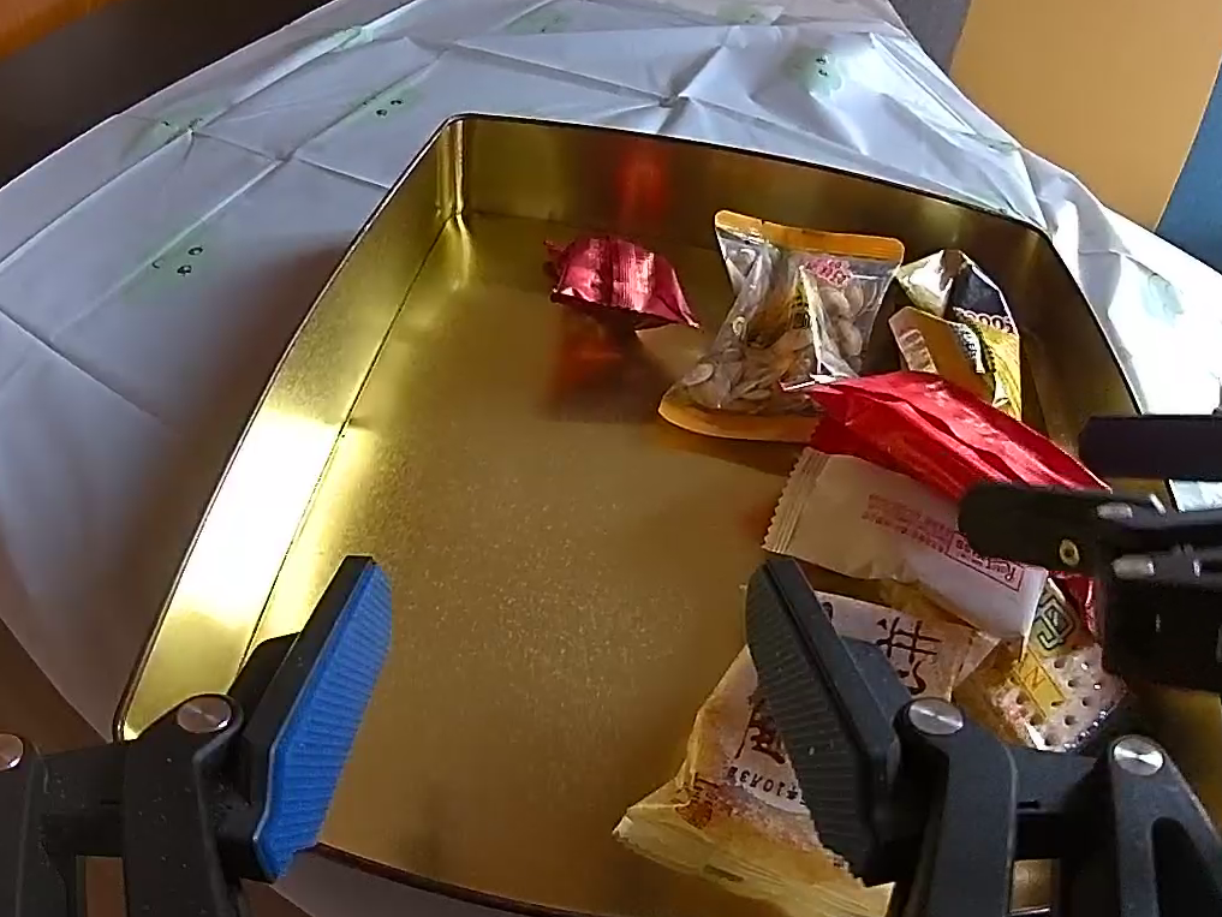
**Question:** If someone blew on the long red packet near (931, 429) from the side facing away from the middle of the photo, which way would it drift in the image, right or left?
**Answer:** left

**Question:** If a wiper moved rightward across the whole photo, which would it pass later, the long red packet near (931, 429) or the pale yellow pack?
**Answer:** the long red packet

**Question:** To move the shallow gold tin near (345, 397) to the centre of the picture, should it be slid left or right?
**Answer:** right

